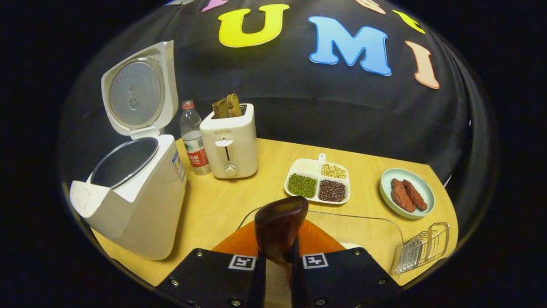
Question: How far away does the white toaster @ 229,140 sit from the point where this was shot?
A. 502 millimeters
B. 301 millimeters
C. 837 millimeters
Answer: B

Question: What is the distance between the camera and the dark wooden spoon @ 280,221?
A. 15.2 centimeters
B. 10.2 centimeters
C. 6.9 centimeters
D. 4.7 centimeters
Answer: C

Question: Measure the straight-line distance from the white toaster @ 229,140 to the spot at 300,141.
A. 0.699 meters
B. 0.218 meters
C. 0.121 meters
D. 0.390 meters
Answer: D

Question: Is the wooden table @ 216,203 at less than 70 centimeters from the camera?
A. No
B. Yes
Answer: B

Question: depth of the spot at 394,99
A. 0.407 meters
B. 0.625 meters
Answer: A

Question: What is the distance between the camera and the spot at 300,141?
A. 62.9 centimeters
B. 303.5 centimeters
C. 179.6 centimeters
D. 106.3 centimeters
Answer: A

